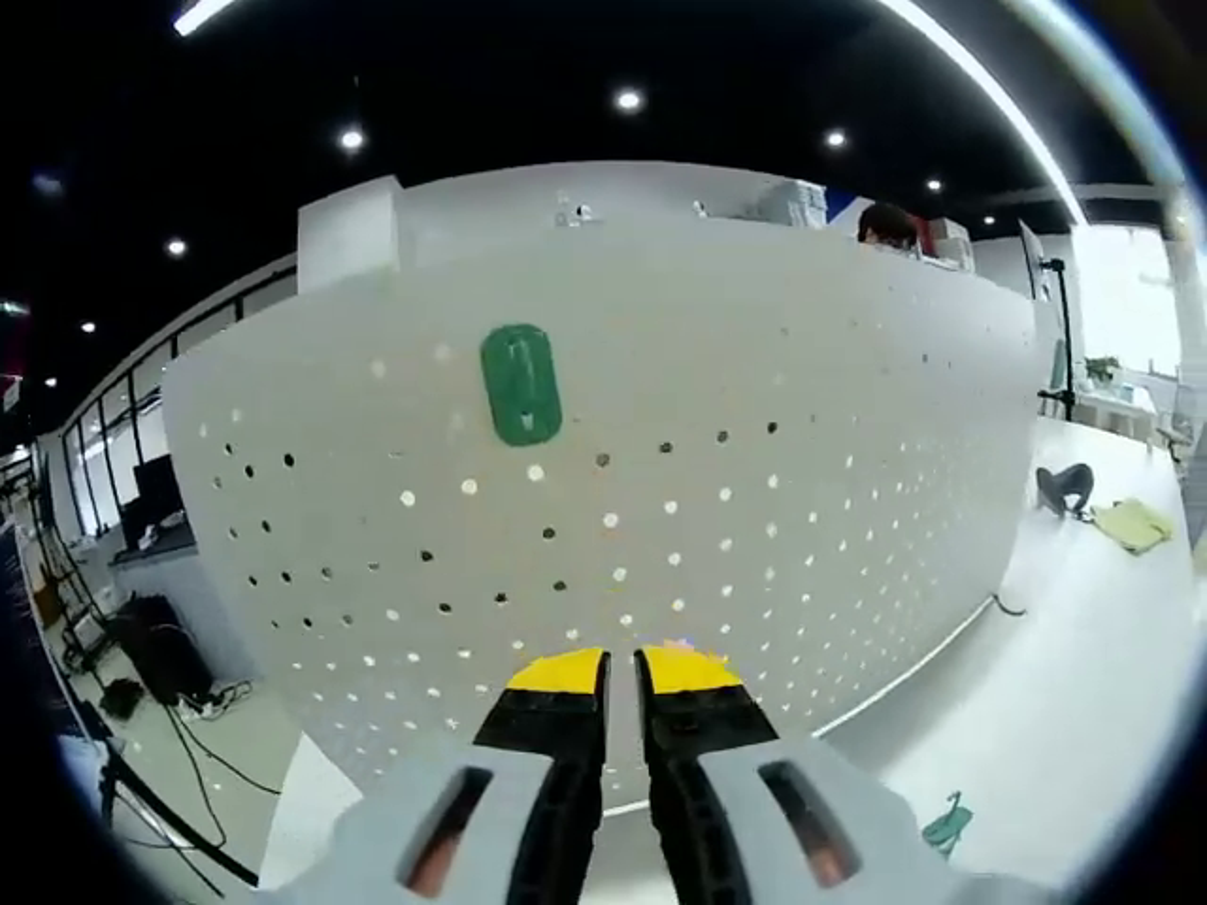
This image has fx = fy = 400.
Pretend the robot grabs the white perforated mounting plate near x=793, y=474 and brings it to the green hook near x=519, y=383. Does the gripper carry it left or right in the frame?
Left
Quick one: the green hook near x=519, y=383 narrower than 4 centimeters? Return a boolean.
True
